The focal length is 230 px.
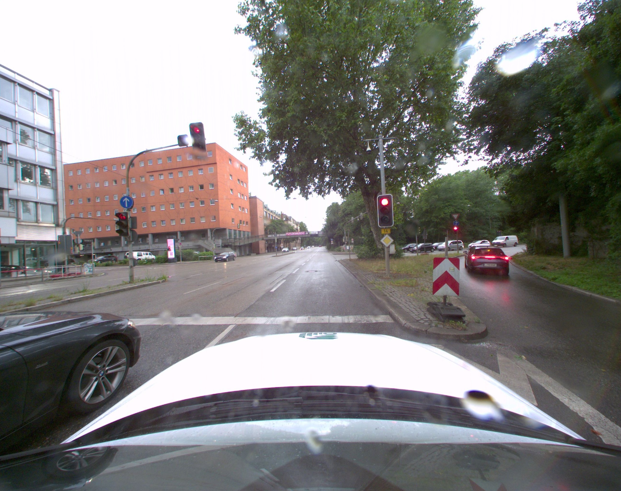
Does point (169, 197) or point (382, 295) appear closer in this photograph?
point (382, 295)

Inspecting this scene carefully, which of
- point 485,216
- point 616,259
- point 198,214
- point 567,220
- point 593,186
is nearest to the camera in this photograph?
point 593,186

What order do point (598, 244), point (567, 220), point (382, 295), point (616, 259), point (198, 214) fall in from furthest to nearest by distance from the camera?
point (198, 214) → point (567, 220) → point (598, 244) → point (616, 259) → point (382, 295)

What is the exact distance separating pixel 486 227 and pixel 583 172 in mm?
61805

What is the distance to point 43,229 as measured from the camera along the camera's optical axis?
2186cm

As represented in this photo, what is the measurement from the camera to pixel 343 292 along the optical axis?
761 cm

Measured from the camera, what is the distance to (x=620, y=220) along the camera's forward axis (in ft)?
29.8

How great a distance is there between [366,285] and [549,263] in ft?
42.9

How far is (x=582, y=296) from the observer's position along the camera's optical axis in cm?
715

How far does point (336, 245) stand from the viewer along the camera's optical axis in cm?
6448

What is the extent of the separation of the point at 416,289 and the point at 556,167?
657 cm

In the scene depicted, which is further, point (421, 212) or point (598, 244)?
point (421, 212)

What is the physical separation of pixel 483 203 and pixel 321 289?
226ft

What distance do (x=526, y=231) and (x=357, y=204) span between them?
1370 inches

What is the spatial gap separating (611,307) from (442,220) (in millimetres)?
53040

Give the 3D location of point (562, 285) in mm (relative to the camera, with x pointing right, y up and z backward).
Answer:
(9283, -1540, -8714)

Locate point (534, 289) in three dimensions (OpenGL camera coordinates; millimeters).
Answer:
(7717, -1572, -8181)

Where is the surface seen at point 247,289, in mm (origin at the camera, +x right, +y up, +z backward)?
(-2526, -1664, -8755)

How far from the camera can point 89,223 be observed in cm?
6249

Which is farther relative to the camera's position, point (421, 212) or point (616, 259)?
point (421, 212)

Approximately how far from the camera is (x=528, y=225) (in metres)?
19.9

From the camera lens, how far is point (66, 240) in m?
18.9

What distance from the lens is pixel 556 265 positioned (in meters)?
12.8
